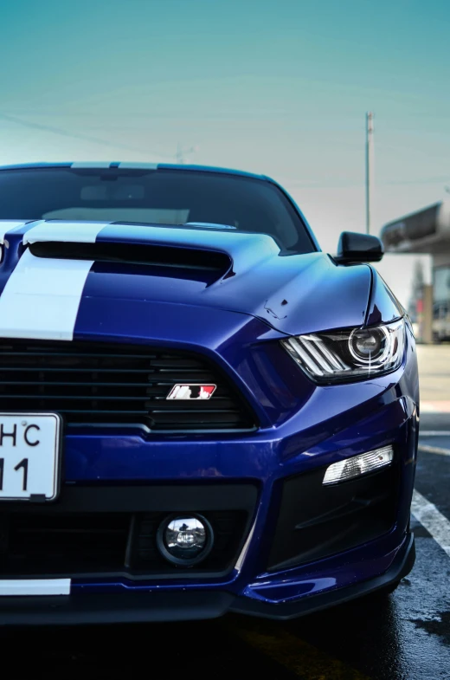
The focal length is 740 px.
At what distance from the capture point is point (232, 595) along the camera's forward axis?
5.23 feet

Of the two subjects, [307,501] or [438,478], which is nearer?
[307,501]

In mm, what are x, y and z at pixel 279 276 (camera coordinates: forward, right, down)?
(1917, 140, -164)

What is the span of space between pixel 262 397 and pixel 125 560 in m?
0.46

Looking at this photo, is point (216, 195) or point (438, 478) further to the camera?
point (438, 478)

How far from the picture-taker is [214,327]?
1.64 metres

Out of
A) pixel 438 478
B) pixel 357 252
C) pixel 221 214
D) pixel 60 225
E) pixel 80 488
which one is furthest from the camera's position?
pixel 438 478

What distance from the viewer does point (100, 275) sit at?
1770 mm

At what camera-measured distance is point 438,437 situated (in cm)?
570

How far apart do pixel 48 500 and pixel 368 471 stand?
2.36ft

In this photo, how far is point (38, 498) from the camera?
1.53 m

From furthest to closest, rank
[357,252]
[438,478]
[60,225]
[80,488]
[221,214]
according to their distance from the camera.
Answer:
[438,478] → [221,214] → [357,252] → [60,225] → [80,488]

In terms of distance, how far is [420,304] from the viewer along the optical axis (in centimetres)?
2480

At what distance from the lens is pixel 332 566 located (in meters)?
1.68

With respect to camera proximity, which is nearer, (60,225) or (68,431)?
(68,431)

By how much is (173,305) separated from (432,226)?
20025 mm

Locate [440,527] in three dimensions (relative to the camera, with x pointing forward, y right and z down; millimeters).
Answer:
(3207, 931, 813)

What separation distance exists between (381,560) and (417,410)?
0.42 meters

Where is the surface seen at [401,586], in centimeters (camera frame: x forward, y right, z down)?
(251, 60, 83)

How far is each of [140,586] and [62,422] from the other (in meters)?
0.38

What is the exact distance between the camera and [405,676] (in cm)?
182

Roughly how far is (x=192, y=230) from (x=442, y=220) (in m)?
19.2

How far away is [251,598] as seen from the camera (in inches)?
62.9
